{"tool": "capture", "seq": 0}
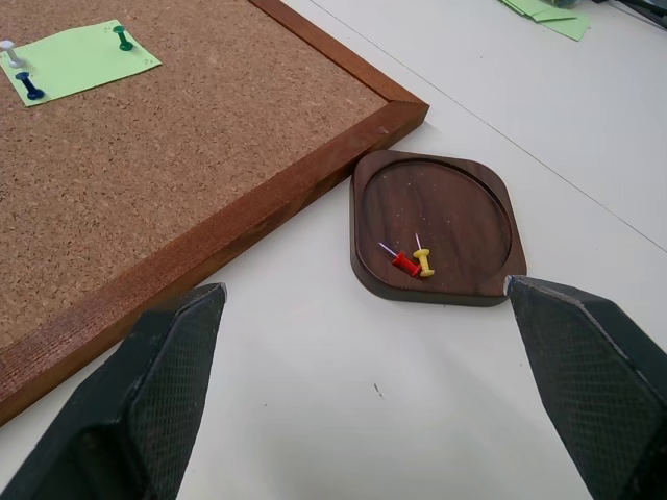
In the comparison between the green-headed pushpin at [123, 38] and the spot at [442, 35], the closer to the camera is the green-headed pushpin at [123, 38].
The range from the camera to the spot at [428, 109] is 28 centimetres.
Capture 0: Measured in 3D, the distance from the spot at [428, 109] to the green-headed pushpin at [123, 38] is 20 centimetres.
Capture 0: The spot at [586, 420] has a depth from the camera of 7 centimetres.
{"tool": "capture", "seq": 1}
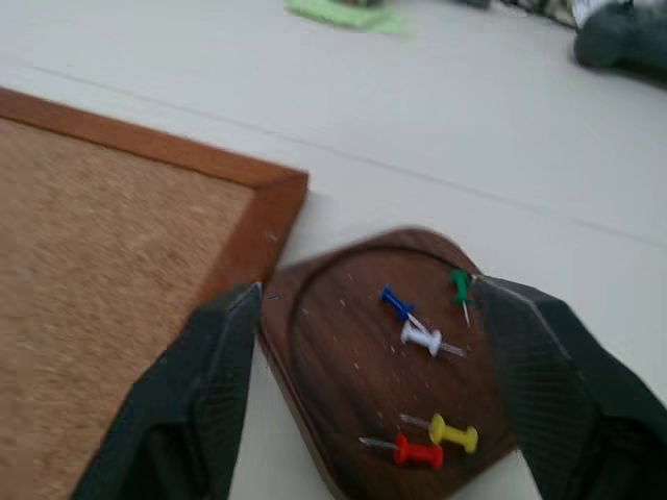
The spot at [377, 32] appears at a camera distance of 35 centimetres.
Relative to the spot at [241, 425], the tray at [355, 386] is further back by 5 centimetres.
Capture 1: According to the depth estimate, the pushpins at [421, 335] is 15 centimetres from the camera.
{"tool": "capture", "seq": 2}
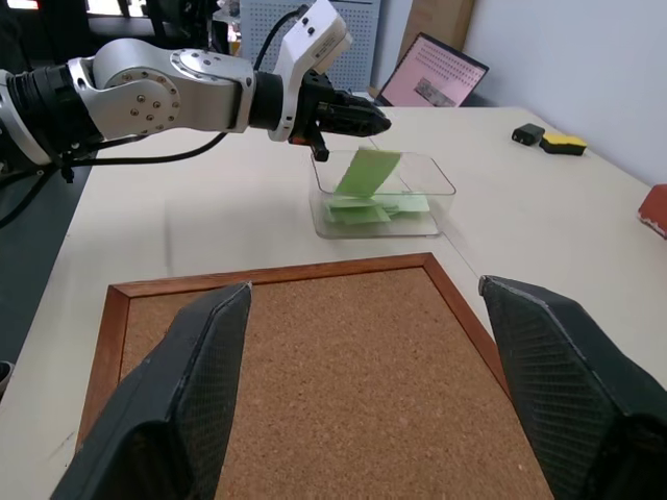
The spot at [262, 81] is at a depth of 33 centimetres.
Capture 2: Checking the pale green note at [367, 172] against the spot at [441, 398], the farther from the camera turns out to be the pale green note at [367, 172].
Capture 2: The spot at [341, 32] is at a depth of 31 centimetres.
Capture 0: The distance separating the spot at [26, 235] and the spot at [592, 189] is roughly 32 centimetres.
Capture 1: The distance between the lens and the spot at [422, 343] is 15 centimetres.
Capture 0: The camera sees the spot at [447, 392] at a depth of 17 centimetres.
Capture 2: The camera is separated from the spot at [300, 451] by 24 centimetres.
